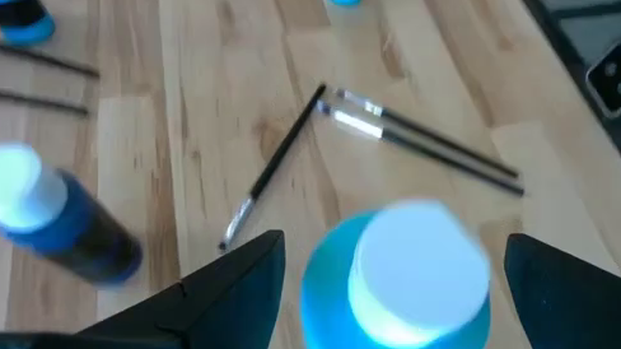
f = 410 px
The distance separating the tiny blue bottle at (x=42, y=210) from the fingertips is 14.0 centimeters.
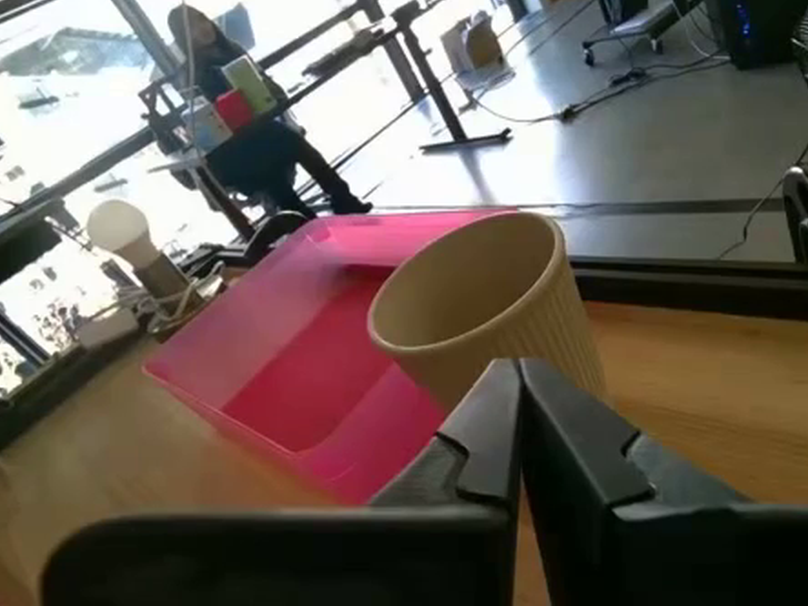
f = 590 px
The distance separating the beige cup at (x=477, y=304) from the fingertips is 16.0 centimeters.
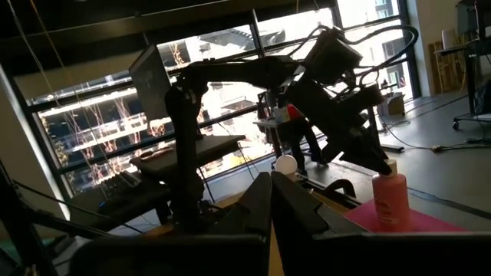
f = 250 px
The distance separating the pink bottle at (x=389, y=184) from the fingertips is 34.4 centimeters.
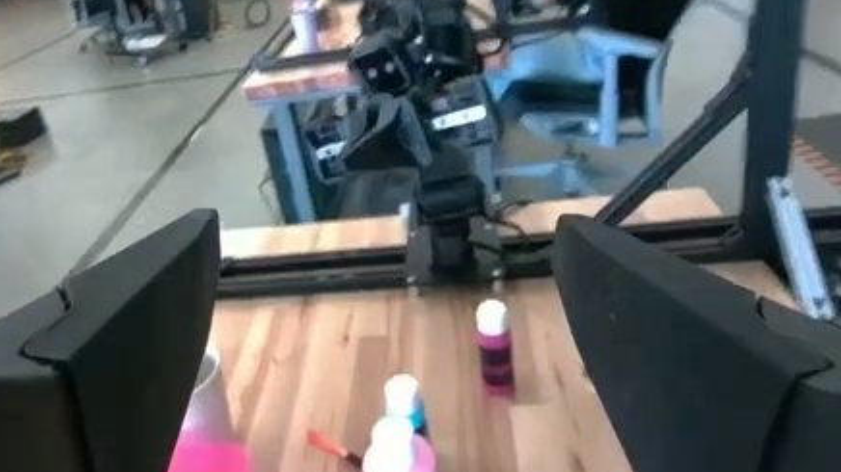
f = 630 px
The distance separating the pink bottle at (x=398, y=447) from the fingertips is 36.3 centimeters.
